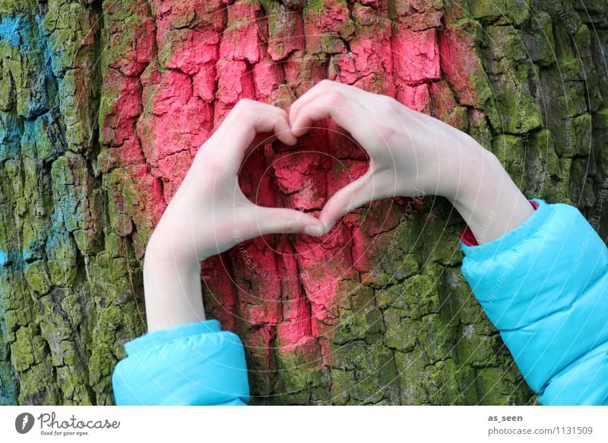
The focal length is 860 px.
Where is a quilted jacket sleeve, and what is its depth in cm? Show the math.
Pixel: (183, 367)
Endpoints: (113, 373), (245, 364)
Apparent size = sqrt((245 - 113)**2 + (373 - 364)**2) = 132 px
Actual size ~ 11.0 cm
Distance from the camera = focal length * actual size / apparent size = 860 * 11.0 / 132 = 71.7 cm
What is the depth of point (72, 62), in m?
0.756
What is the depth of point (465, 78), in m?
0.741
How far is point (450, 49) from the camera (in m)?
0.737
